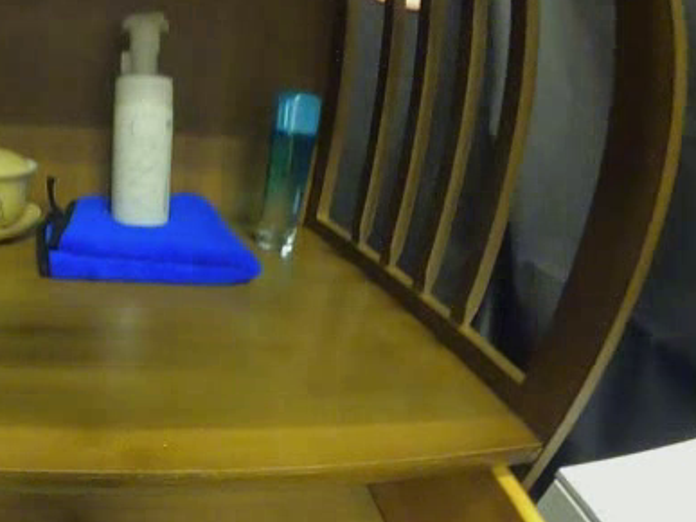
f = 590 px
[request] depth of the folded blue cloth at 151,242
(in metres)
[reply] 0.364 m
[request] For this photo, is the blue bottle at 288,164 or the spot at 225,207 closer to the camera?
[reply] the blue bottle at 288,164
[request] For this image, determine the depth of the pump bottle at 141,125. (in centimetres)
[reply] 39.2 cm
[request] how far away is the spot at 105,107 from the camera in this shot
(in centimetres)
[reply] 45.4 cm
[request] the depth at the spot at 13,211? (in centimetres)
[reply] 34.9 cm
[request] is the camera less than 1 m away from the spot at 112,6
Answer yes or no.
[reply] yes
